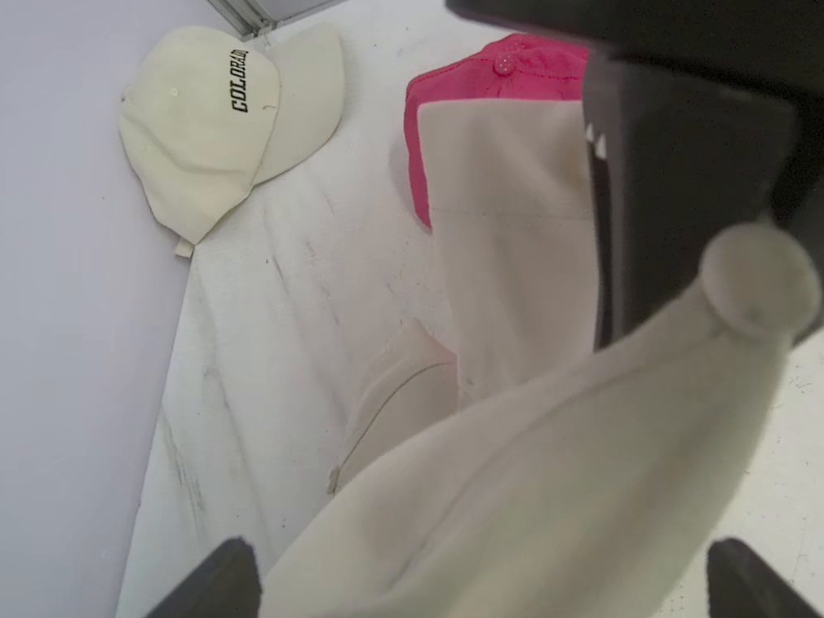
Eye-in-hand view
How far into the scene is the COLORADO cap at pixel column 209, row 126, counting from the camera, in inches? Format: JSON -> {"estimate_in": 21.2}
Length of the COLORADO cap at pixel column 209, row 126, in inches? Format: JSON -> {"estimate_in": 9.9}
